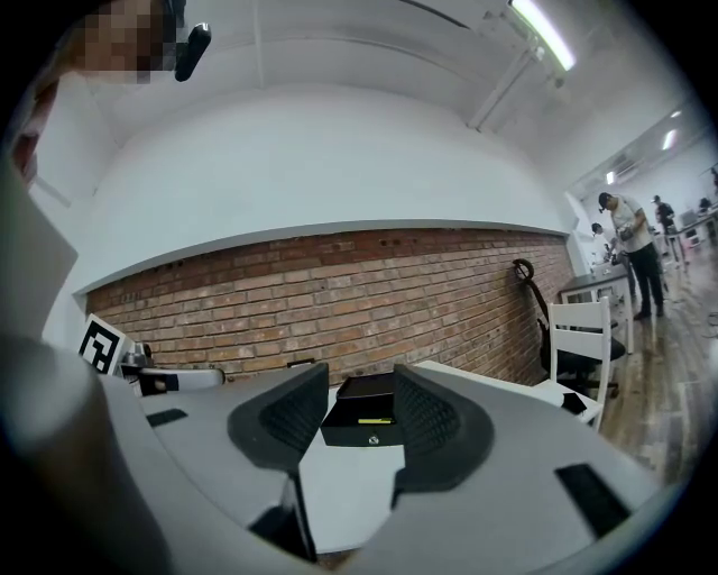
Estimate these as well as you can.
The box — depth, in inches? A rough figure will do. Return JSON.
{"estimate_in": 11}

Work out how far pixel <419, 277> is from pixel <401, 235>. Give it in inches. A rough figure will do. Return JSON.
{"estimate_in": 10}

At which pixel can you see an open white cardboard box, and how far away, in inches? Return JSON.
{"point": null, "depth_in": null}

how far away is pixel <348, 286> from pixel <355, 192>
Give it in inches. A rough figure will do. Return JSON.
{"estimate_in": 17}

